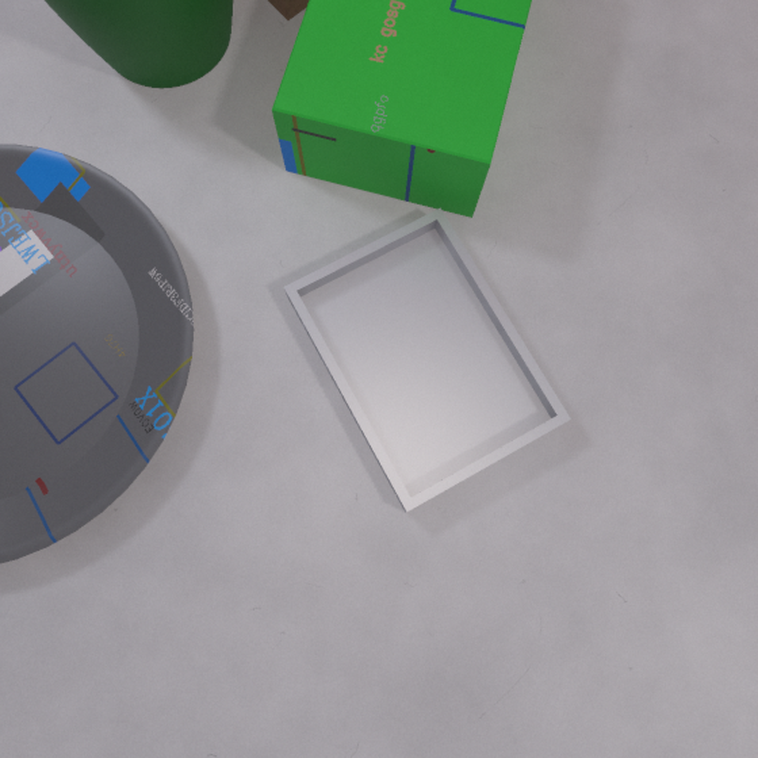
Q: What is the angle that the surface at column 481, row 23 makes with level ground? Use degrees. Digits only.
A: 0
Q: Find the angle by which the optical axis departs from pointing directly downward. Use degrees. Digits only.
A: 12
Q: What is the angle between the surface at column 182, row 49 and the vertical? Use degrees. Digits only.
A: 12
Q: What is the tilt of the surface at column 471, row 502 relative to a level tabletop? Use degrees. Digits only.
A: 0
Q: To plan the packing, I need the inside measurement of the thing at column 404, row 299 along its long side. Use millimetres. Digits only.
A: 95
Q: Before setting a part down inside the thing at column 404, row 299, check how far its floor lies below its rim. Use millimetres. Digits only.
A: 9
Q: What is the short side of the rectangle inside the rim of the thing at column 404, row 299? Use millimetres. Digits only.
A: 66
